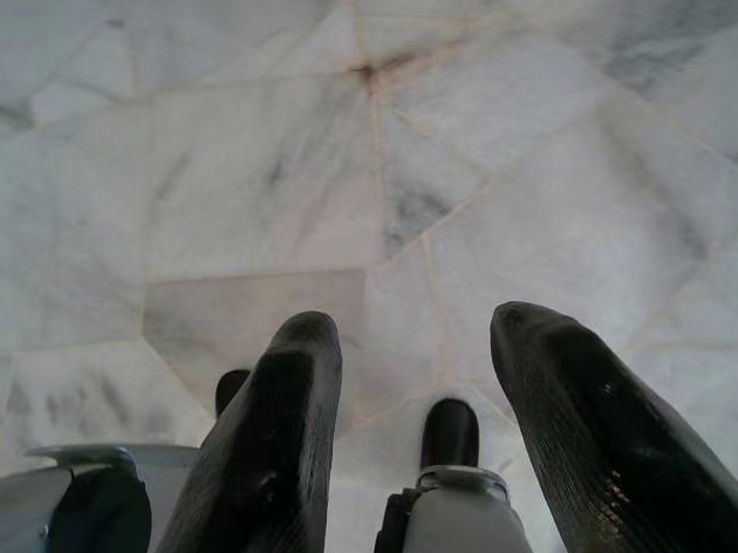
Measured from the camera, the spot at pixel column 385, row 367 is 652 mm away.
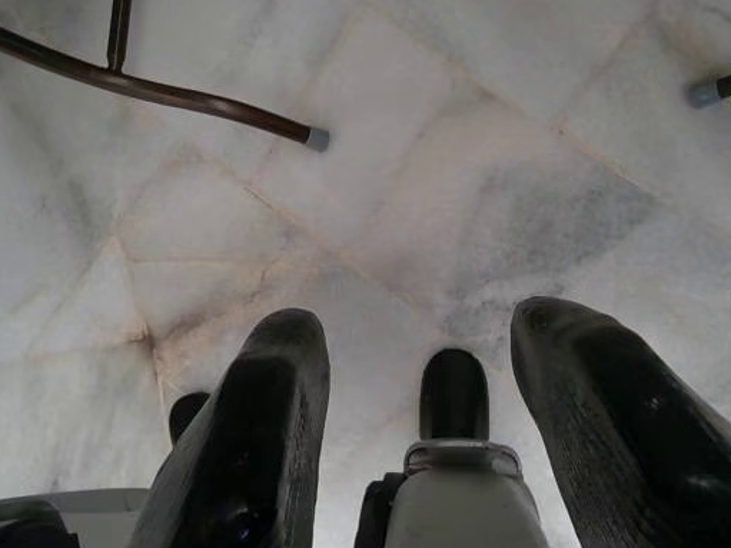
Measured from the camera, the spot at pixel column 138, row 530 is 62 mm away.
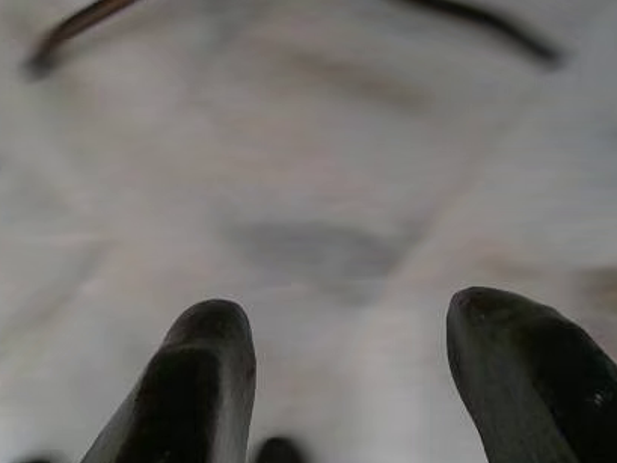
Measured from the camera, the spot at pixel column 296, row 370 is 652 mm away.
